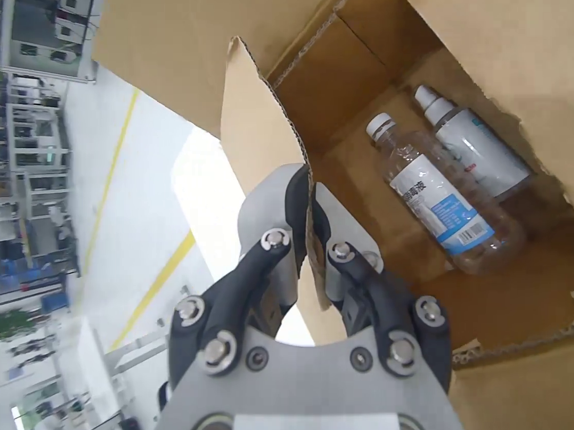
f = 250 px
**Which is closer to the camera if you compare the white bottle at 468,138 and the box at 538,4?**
The box is nearer.

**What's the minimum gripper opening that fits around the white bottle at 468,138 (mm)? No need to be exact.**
Close to 40 mm.

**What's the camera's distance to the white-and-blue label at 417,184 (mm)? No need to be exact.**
About 240 mm from the camera.

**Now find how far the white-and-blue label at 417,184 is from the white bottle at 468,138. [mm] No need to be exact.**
It's about 63 mm.

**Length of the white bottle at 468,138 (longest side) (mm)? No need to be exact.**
I make the white bottle at 468,138 about 143 mm.

